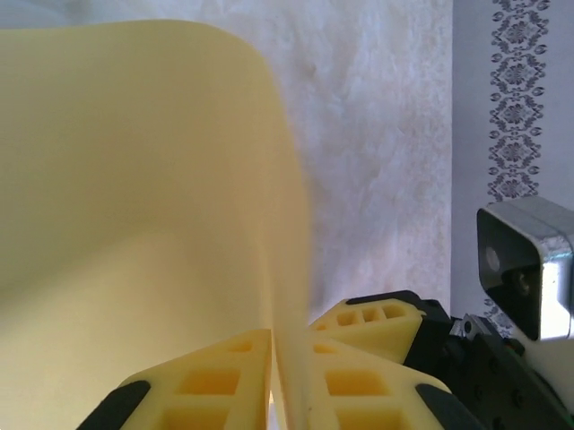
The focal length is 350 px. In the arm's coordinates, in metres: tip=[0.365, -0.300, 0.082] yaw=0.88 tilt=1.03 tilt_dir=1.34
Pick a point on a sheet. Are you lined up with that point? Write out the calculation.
Sheet: at (134, 179)
Where the gripper would land if it went straight down: (141, 304)
Gap right in the image ~ -0.001 m
Gap up in the image ~ 0.046 m
Image right, in the arm's axes = (cos(yaw), sin(yaw)) = (cos(0.88), sin(0.88)) = (0.637, 0.771)
Image up, in the arm's axes = (-sin(yaw), cos(yaw)) = (-0.771, 0.637)
Move = gap right * image right + gap up * image up = -0.001 * (0.637, 0.771) + 0.046 * (-0.771, 0.637) = (-0.036, 0.029) m
New position = tip + move = (0.365, -0.300) + (-0.036, 0.029) = (0.329, -0.271) m
Length of the move = sqrt((-0.036)**2 + 0.029**2) = 0.046 m
Lined up (within 0.02 m)? 0.046 >= 0.02, so no
